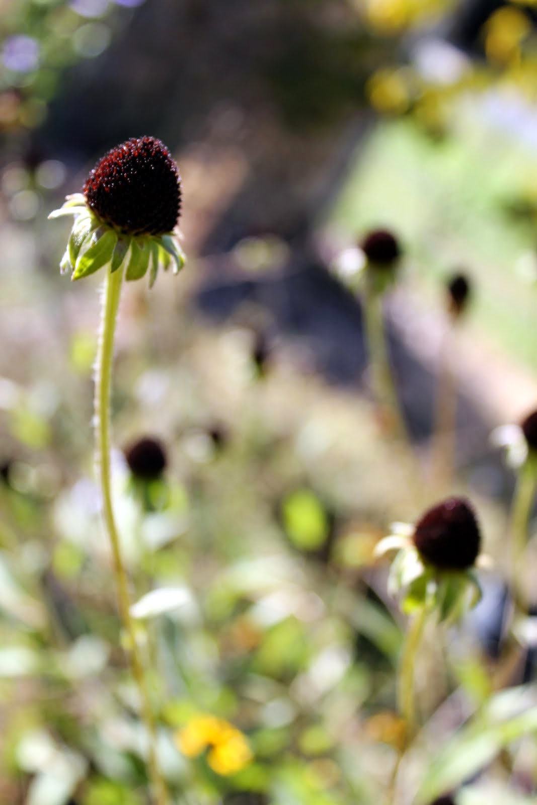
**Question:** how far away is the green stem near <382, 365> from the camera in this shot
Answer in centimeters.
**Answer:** ~34.4cm

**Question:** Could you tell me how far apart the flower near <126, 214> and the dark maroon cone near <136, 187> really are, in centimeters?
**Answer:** ~0.5cm

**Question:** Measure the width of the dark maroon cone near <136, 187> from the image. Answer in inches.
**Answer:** ~0.6in

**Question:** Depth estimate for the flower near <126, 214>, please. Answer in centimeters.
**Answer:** ~18.5cm

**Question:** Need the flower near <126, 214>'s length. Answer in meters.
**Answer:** ~0.025m

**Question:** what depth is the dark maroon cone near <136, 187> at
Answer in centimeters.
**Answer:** ~18.4cm

